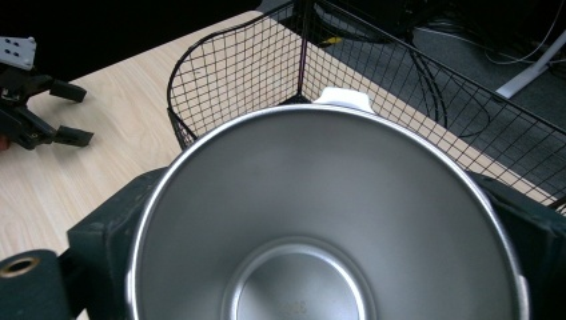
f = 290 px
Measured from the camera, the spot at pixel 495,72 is 65.4 inches away.
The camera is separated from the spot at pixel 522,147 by 51.4 inches.
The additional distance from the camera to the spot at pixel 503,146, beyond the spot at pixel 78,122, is 34.3 inches.
